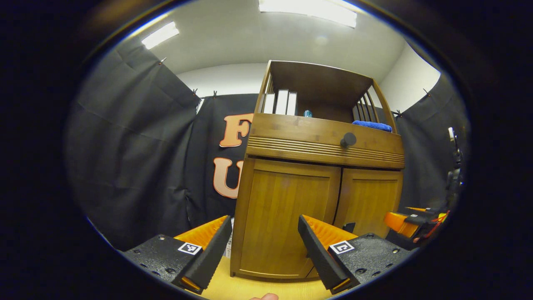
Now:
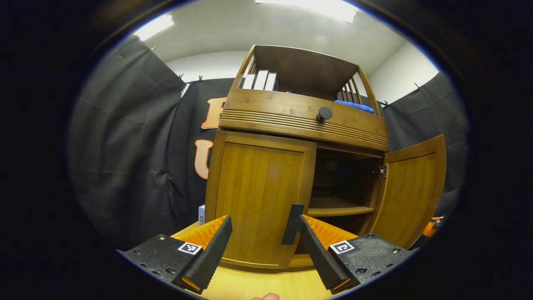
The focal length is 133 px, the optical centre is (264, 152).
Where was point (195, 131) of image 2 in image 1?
[213, 149]
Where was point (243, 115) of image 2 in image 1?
[271, 143]
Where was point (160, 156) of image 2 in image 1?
[178, 172]
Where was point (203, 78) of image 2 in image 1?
[218, 93]
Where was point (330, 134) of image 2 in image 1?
[353, 158]
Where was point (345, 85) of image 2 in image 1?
[361, 99]
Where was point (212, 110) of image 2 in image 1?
[230, 128]
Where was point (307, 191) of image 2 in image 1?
[331, 212]
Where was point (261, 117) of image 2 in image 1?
[289, 145]
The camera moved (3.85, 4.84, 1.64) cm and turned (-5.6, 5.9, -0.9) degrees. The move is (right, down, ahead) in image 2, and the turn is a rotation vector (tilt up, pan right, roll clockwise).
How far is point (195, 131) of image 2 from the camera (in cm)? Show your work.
Match in image 1: (213, 149)
Lens distortion: too large to triangulate
Depth ≈ 93.7 cm
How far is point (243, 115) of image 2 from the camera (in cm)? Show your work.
Match in image 1: (271, 143)
Lens distortion: too large to triangulate
Depth ≈ 35.2 cm
